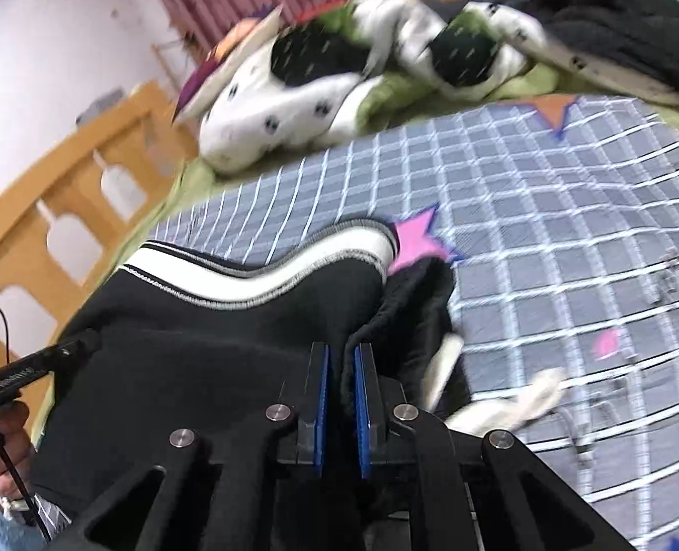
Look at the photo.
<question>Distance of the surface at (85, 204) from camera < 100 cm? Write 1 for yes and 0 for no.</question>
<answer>1</answer>
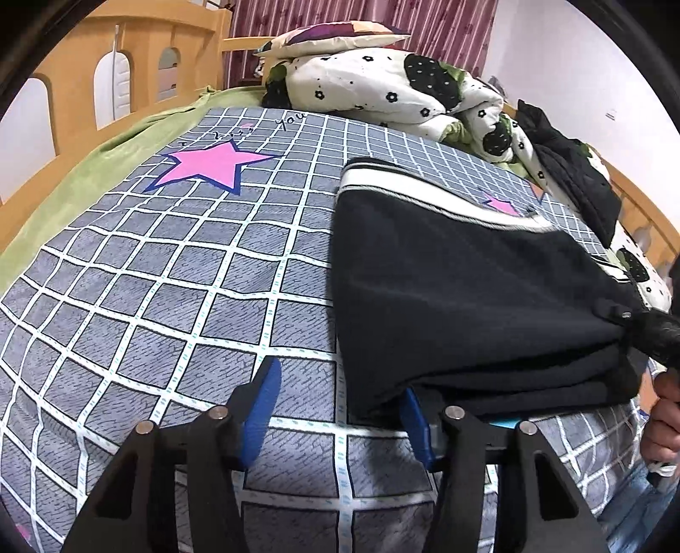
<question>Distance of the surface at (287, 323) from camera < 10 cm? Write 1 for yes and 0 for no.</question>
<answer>0</answer>
